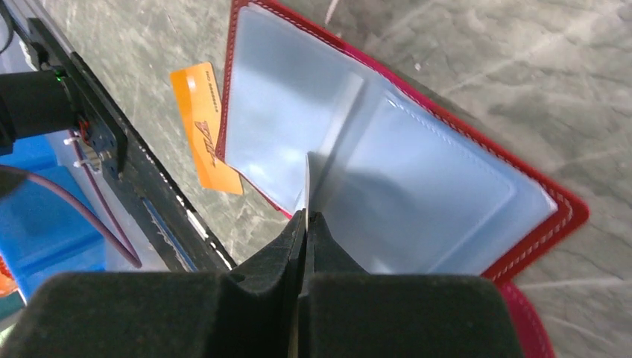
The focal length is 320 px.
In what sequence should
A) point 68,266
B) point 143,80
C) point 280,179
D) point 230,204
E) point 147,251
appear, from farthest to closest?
point 68,266
point 147,251
point 143,80
point 230,204
point 280,179

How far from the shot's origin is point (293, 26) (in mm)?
140

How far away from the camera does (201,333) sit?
30 millimetres

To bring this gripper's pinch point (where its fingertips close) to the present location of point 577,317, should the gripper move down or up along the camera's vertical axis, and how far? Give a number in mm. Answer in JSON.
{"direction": "down", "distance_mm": 29}

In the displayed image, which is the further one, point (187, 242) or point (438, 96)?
point (187, 242)

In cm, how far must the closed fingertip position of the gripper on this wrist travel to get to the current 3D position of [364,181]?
3.0

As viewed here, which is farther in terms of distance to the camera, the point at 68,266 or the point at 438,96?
the point at 68,266

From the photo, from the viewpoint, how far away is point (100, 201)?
45.3 centimetres

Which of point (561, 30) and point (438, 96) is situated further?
point (438, 96)

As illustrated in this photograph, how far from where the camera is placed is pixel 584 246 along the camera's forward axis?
0.101 metres

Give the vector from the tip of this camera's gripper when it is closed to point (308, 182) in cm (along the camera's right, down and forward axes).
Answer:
(-0.1, -1.6, 1.4)

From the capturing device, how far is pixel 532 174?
0.338 feet

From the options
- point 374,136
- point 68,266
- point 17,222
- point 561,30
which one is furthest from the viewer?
point 68,266

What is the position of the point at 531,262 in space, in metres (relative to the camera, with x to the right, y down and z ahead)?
(0.073, 0.030, 0.112)

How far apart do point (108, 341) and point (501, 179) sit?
114 millimetres

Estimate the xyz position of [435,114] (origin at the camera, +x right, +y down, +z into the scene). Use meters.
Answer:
(0.041, -0.023, 0.116)

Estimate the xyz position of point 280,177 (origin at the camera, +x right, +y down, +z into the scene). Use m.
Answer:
(-0.023, 0.000, 0.179)

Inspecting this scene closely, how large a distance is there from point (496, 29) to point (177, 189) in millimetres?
265

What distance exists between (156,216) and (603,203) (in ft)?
1.141

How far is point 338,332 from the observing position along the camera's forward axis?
29mm

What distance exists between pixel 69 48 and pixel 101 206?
0.220 metres

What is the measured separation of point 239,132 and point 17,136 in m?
0.281

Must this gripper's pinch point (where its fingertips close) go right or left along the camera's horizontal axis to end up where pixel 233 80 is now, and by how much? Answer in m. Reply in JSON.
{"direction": "left", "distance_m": 0.042}

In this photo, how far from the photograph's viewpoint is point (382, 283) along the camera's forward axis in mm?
32

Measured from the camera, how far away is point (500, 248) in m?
0.116

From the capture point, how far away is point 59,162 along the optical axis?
1.681ft

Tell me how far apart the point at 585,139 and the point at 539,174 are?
1.6 centimetres
